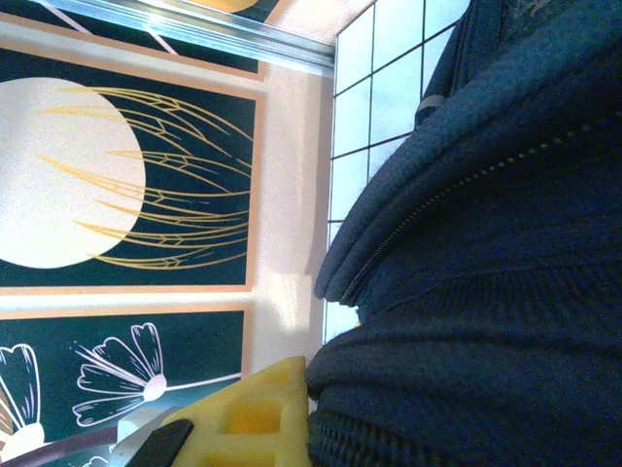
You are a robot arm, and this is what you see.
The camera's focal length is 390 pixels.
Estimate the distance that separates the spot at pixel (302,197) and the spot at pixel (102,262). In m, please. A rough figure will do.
0.33 m.
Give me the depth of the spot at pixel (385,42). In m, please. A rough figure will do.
0.50 m.
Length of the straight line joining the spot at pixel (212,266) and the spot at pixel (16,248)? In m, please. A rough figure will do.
0.26 m.
